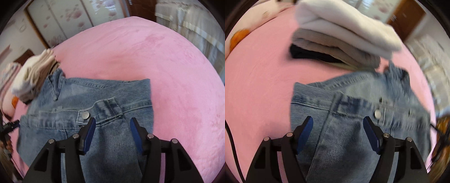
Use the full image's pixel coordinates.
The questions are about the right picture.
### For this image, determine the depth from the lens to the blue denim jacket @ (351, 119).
About 13.9 centimeters.

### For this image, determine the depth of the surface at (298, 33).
About 13.7 centimeters.

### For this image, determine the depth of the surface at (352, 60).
About 20.6 centimeters.

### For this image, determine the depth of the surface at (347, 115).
About 14.2 centimeters.

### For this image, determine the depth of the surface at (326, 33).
About 14.5 centimeters.

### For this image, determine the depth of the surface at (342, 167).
About 10.3 centimeters.

